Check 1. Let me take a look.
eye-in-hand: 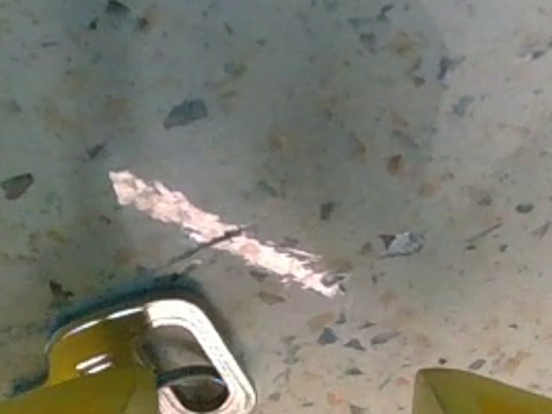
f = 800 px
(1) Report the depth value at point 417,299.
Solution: 10.1 cm
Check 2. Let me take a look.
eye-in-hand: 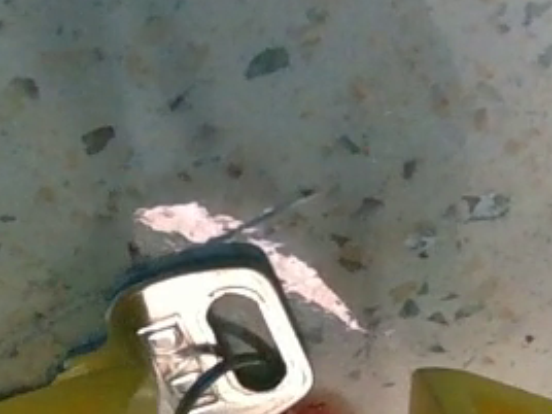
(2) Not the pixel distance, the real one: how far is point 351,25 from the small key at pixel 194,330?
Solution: 4.0 cm
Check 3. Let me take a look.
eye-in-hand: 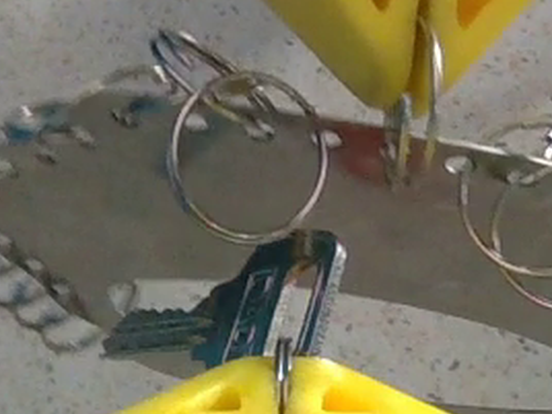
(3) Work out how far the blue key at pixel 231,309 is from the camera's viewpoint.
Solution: 11.4 cm
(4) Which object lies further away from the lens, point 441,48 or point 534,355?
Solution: Point 534,355
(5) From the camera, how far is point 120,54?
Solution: 35.7 cm
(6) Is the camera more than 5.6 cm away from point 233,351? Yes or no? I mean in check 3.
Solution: Yes
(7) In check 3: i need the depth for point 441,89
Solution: 10.2 cm
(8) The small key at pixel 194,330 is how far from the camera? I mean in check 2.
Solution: 9.4 cm
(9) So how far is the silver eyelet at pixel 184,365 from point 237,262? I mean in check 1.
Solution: 1.5 cm
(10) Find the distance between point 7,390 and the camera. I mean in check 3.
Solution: 29.5 cm
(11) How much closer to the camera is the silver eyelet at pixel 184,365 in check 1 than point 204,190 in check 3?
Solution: 2.3 cm
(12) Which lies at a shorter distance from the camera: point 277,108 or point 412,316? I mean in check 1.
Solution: Point 277,108
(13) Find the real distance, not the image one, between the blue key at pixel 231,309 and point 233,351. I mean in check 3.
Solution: 0.7 cm
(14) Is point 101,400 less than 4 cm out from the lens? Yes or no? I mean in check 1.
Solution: No
